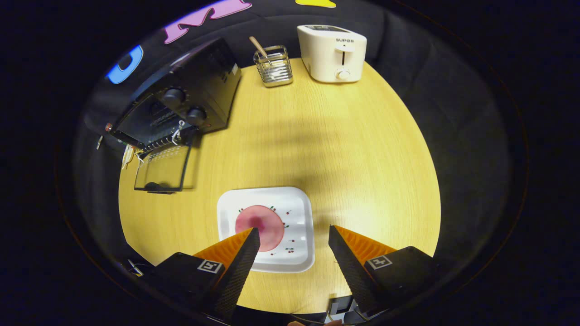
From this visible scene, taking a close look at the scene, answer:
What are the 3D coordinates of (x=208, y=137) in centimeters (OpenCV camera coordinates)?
(-19.2, -8.2, 28.9)

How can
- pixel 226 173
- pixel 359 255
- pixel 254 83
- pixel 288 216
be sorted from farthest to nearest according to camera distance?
pixel 254 83 → pixel 226 173 → pixel 288 216 → pixel 359 255

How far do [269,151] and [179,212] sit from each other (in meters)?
0.27

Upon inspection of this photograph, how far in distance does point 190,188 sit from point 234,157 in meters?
0.13

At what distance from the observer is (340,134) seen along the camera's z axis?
0.25 metres

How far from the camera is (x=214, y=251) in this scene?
8.7 centimetres

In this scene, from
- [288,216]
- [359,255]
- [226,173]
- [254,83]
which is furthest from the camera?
[254,83]

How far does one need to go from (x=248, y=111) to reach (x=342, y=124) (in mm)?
202

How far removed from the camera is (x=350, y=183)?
8.89 inches

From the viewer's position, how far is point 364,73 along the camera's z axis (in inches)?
11.78

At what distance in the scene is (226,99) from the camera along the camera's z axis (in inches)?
10.35

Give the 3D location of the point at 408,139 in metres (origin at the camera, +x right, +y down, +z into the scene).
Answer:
(0.231, -0.069, 0.229)

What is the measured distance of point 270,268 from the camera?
0.630 feet

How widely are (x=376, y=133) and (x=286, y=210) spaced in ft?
0.74

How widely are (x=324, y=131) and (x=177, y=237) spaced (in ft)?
1.42

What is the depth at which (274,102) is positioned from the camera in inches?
11.54

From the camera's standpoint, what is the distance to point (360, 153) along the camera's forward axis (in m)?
0.24

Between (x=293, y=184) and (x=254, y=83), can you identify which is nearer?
(x=293, y=184)

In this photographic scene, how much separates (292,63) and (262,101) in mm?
210

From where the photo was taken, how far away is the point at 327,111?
10.65 inches

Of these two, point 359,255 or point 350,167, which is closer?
point 359,255

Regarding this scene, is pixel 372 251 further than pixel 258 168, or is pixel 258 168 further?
pixel 258 168

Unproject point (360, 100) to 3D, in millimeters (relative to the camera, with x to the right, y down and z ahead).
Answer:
(145, -173, 270)
